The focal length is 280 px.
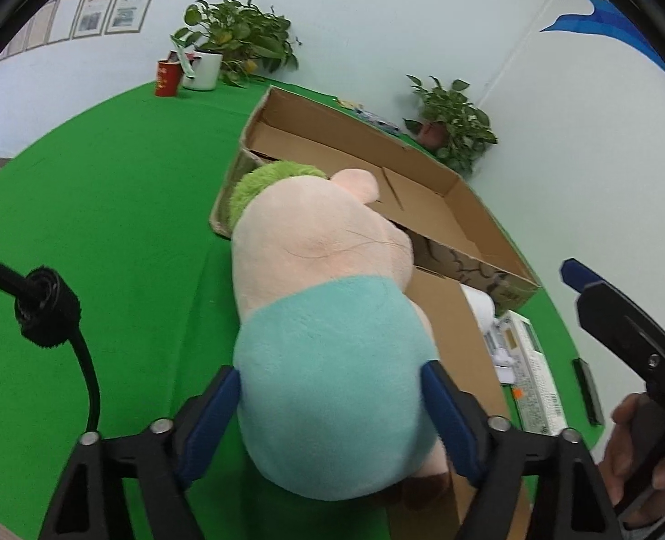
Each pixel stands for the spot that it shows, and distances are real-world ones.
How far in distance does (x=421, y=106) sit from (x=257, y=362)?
1409 mm

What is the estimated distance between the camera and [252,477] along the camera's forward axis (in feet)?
0.38

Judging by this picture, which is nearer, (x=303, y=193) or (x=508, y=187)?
(x=303, y=193)

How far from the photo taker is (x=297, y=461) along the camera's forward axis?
8.5cm

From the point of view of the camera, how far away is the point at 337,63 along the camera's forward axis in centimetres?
99.7

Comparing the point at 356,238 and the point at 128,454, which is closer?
the point at 128,454

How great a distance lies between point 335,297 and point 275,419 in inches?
2.03

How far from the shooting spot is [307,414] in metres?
0.09

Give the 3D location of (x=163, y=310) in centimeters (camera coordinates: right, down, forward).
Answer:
(-11.2, 2.5, 16.1)

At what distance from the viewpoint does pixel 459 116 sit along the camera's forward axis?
3.121 ft

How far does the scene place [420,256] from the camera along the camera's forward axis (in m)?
0.30

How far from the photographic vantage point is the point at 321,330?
3.94 inches

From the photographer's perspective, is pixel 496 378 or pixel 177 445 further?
pixel 496 378

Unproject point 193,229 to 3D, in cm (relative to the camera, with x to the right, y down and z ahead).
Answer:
(-12.0, -3.7, 22.2)

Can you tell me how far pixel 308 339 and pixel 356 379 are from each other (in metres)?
0.02

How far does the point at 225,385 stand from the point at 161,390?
0.244ft

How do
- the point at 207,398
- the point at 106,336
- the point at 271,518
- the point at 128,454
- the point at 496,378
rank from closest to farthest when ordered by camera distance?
the point at 128,454, the point at 207,398, the point at 271,518, the point at 106,336, the point at 496,378

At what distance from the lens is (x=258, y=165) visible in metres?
0.22

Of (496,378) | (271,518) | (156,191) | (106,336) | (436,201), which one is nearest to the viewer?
(271,518)

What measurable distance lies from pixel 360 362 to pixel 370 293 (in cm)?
2.9

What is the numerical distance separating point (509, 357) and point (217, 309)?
32.2 centimetres

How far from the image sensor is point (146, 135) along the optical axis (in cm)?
30.5

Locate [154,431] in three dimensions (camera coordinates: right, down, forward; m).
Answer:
(-0.051, 0.045, 0.059)
